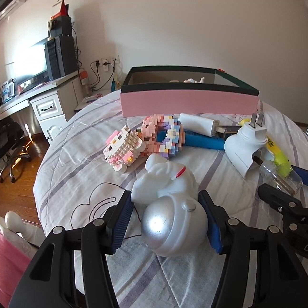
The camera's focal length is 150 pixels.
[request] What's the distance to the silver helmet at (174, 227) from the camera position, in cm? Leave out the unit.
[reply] 6.5
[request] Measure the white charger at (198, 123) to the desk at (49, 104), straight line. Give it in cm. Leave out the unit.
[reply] 111.1
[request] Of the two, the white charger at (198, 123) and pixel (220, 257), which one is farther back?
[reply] white charger at (198, 123)
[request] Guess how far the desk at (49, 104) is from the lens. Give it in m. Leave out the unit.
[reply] 0.832
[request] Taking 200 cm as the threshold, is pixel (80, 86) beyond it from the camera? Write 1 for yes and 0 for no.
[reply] 0
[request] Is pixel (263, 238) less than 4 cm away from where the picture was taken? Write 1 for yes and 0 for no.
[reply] 0
